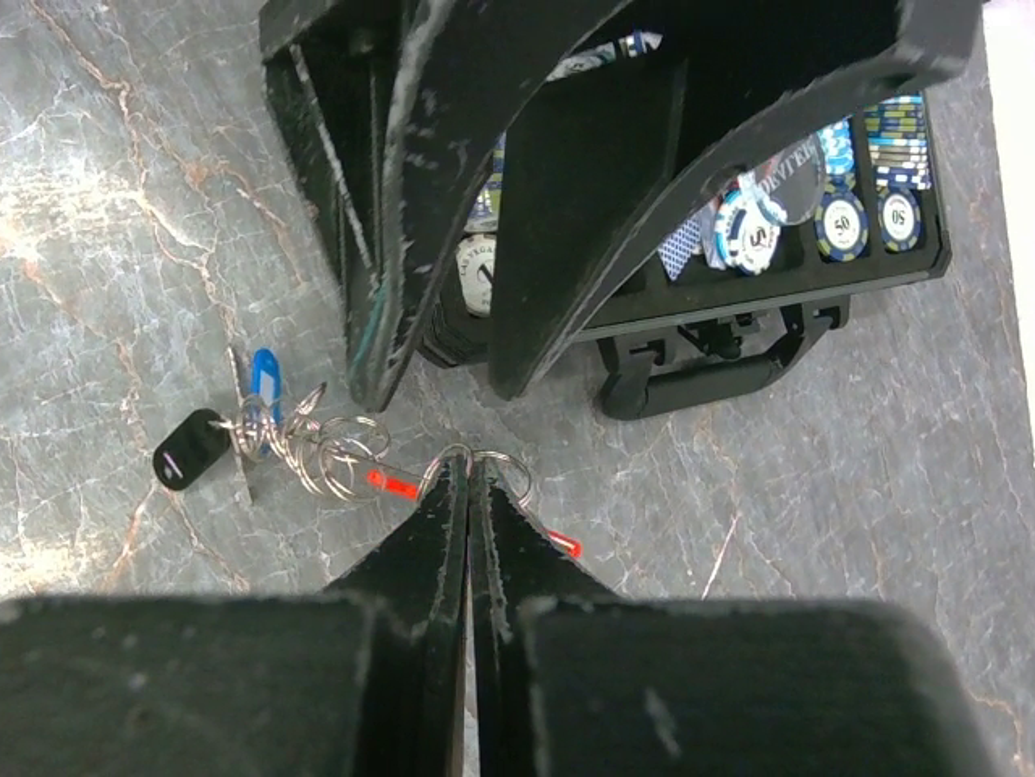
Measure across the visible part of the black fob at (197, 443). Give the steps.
Physical size ≈ 3.7 cm
Edges: (159, 479), (222, 420)
Size in pixels = sqrt((222 - 159)^2 + (479 - 420)^2) = 86 px
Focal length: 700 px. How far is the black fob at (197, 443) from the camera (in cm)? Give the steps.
Distance = focal length * physical size / size in pixels = 700 * 3.7 / 86 = 30.1 cm
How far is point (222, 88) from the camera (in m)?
0.32
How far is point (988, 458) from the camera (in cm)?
51.4
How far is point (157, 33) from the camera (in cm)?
31.0
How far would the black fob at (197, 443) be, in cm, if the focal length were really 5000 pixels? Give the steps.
Distance = focal length * physical size / size in pixels = 5000 * 3.7 / 86 = 215.1 cm
